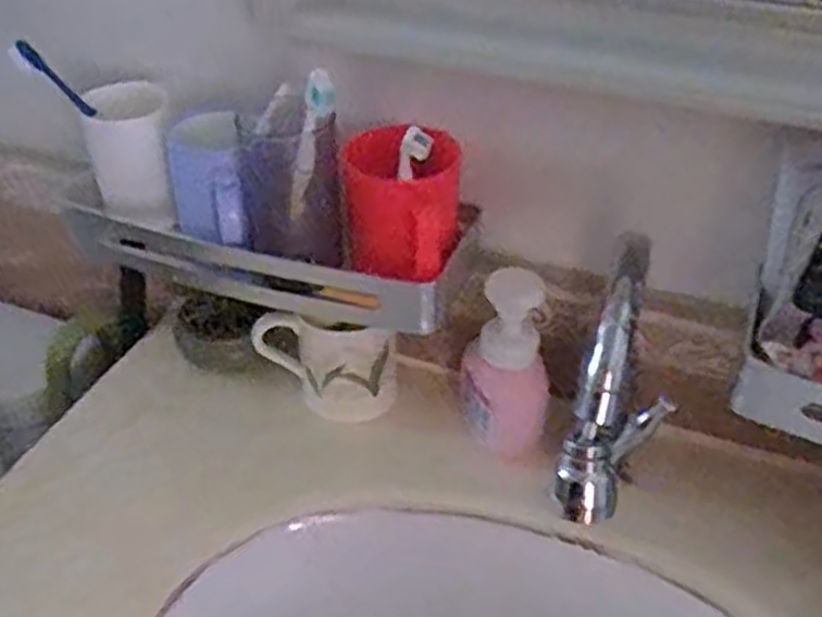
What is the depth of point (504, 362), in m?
0.65
